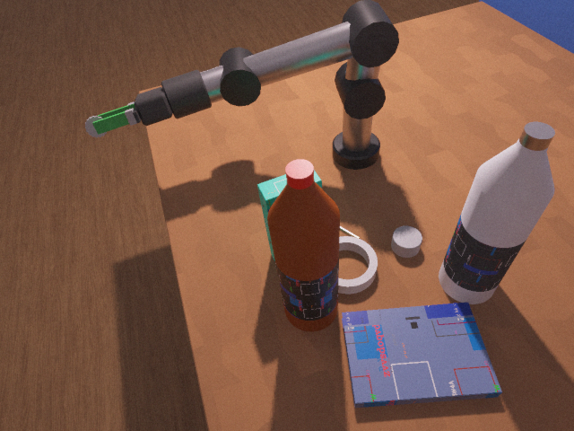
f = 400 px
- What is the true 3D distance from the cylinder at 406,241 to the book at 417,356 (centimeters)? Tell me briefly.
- Around 19.6 cm.
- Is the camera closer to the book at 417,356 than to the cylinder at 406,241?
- Yes.
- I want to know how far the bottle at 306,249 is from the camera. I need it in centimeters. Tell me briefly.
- About 46.5 cm from the camera.
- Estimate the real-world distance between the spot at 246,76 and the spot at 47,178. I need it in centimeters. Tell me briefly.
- 166.7 cm or so.
